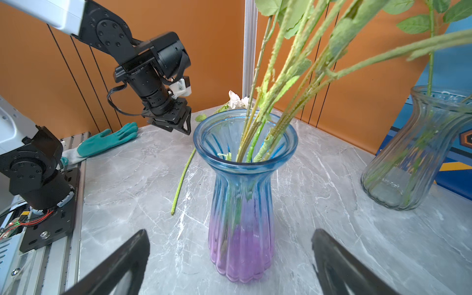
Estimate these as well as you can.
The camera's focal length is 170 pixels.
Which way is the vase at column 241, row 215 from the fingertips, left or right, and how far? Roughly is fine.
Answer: right by 1 centimeter
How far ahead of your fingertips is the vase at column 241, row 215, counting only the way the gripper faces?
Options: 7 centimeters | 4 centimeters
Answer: 7 centimeters
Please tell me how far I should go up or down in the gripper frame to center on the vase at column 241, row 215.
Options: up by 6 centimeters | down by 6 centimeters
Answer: down by 6 centimeters
